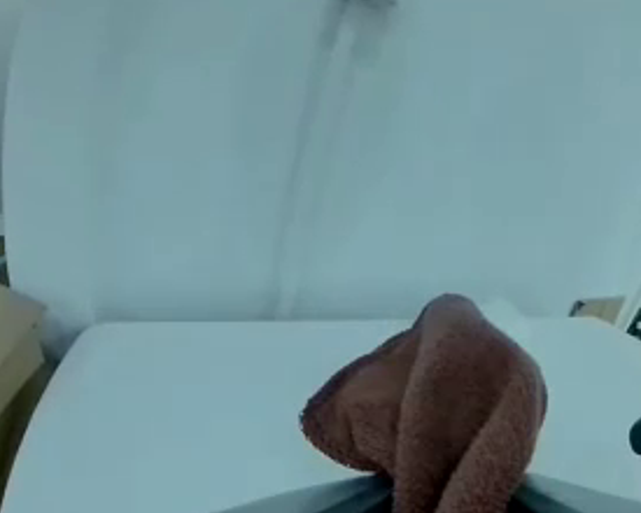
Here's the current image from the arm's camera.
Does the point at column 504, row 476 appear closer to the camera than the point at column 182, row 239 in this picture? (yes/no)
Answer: yes
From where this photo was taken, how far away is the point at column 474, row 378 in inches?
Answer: 3.5 inches
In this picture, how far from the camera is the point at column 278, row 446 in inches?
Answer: 12.3 inches
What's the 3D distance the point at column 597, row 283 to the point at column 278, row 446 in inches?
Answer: 51.4 inches
